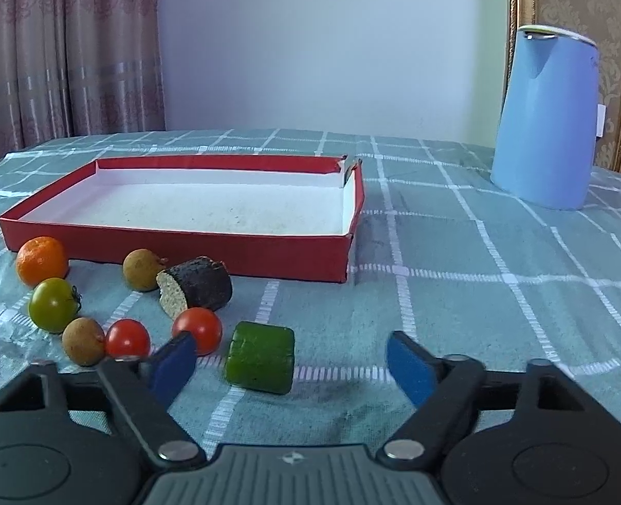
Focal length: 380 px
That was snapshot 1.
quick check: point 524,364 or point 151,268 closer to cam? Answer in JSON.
{"value": "point 524,364"}

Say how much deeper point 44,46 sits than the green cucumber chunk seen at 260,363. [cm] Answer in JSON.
{"value_cm": 60.6}

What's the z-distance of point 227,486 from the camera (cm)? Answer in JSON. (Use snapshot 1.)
{"value_cm": 4.9}

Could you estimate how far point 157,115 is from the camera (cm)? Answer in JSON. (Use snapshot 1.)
{"value_cm": 133.8}

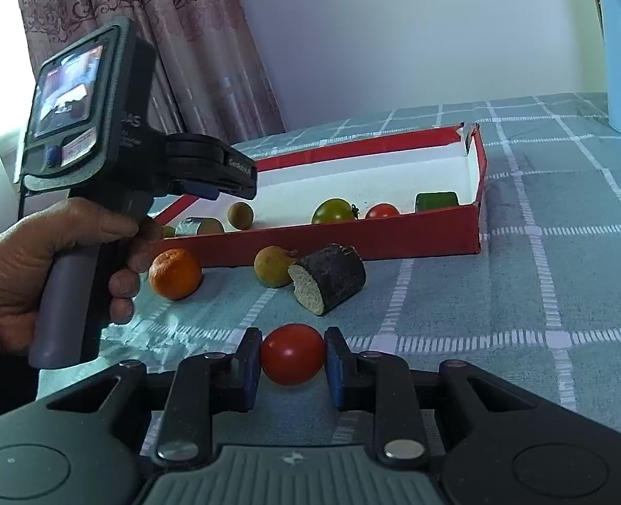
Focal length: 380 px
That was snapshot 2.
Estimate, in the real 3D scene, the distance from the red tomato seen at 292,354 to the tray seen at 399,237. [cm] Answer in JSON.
{"value_cm": 14.2}

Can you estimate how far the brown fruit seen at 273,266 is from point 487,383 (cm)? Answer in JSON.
{"value_cm": 18.9}

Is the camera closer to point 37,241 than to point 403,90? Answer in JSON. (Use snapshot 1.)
{"value": true}

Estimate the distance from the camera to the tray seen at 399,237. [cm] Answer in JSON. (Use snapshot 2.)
{"value_cm": 24.2}

